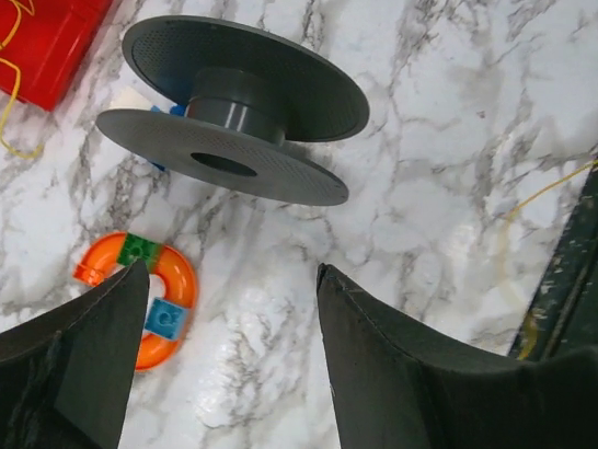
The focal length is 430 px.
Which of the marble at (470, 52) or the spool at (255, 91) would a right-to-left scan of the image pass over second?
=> the spool
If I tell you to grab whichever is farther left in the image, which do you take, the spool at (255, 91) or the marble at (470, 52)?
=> the spool
